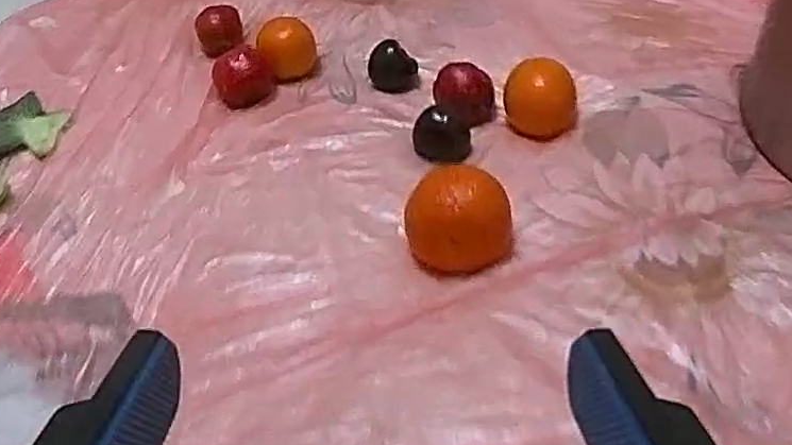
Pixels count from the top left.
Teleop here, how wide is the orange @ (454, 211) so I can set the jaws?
43 millimeters

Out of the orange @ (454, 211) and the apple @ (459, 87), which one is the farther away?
the apple

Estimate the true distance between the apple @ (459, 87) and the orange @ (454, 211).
99 millimeters

